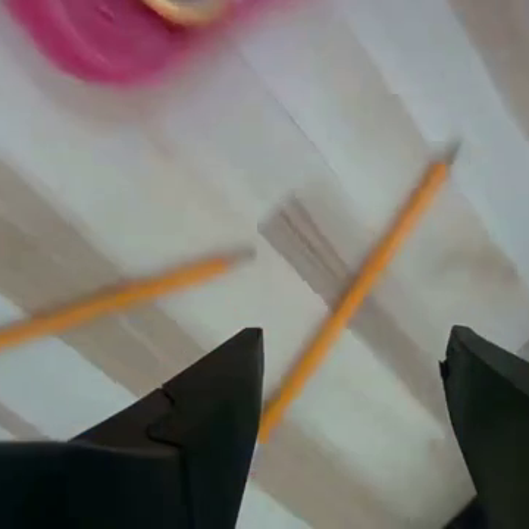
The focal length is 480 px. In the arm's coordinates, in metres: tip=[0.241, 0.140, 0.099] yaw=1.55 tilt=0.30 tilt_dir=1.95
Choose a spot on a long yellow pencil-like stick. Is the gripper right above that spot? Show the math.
Long yellow pencil-like stick: pixel (423, 196)
Where the gripper would land: (258, 244)
Offset right in the image ≈ 0.088 m
Offset up in the image ≈ 0.021 m
Image right, in the arm's axes = (cos(yaw), sin(yaw)) = (cos(1.55), sin(1.55)) = (0.021, 1.000)
Image up, in the arm's axes = (-sin(yaw), cos(yaw)) = (-1.000, 0.021)
Move = offset right × image right + offset up × image up = 0.088 × (0.021, 1.000) + 0.021 × (-1.000, 0.021) = (-0.019, 0.088) m
Goal = tip + move = (0.241, 0.140) + (-0.019, 0.088) = (0.222, 0.228) m
Length of the move = √((-0.019)² + 0.088²) = 0.090 m
Lined up (within 0.02 m)? 0.090 ≥ 0.02, so no
